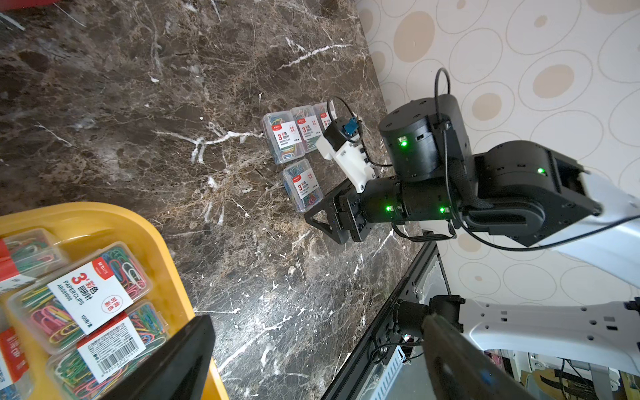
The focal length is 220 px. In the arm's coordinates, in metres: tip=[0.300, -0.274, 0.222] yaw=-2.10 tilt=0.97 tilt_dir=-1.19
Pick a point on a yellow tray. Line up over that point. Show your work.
Yellow tray: at (87, 225)
Where the gripper would land: (189, 285)
Gap right in the image ≈ -0.087 m
Gap up in the image ≈ 0.052 m
Image right, in the arm's axes = (cos(yaw), sin(yaw)) = (cos(-2.10), sin(-2.10)) = (-0.505, -0.863)
Image up, in the arm's axes = (-sin(yaw), cos(yaw)) = (0.863, -0.505)
Move = gap right × image right + gap up × image up = -0.087 × (-0.505, -0.863) + 0.052 × (0.863, -0.505) = (0.089, 0.049) m
Goal = tip + move = (0.300, -0.274) + (0.089, 0.049) = (0.389, -0.225) m
Length of the move = √(0.089² + 0.049²) = 0.102 m
Lined up before moving (within 0.02 m)? 0.102 ≥ 0.02, so no
